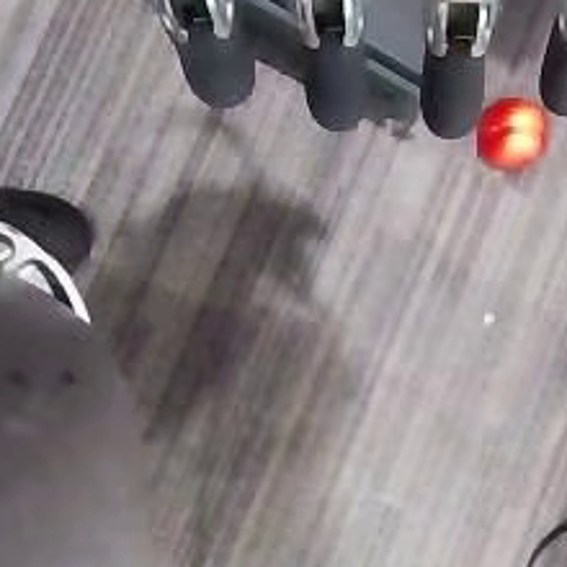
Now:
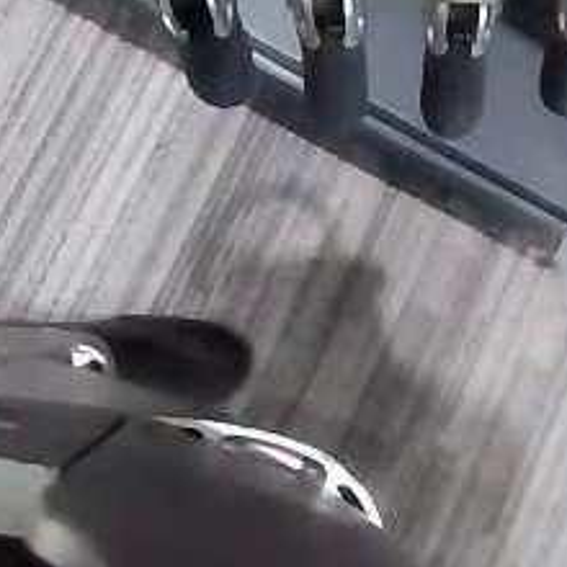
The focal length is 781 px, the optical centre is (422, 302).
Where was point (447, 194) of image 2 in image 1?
[298, 62]
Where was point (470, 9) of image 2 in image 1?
on the gripper
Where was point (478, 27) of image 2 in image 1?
on the gripper
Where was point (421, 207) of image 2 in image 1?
[271, 75]
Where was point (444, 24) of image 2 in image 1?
on the gripper
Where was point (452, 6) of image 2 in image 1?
on the gripper
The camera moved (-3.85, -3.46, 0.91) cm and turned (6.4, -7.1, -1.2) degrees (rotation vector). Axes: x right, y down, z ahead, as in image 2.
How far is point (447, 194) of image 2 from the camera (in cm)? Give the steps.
Same point in image 1: (298, 62)
Lens distortion: small
Corrected for the turn = (298, 62) rotated by (-6.4, 7.1, 1.2) degrees = (402, 155)
Parallax in x = 402 − 447 = -45 px
Pixels from centre = 402 − 422 = -20 px
Depth = (focal length × move right − pixels from centre × move ahead) / parallax = (781 × (-3.85) − (-20) × 0.91) / (-45) = (-3006.85 − (-18.2)) / (-45) = -2988.65 / (-45) = 66.4 cm
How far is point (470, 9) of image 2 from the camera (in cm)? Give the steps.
Same point in image 1: it moves with the camera, so can't triangulate
Depth by eye ≈ 14.8 cm
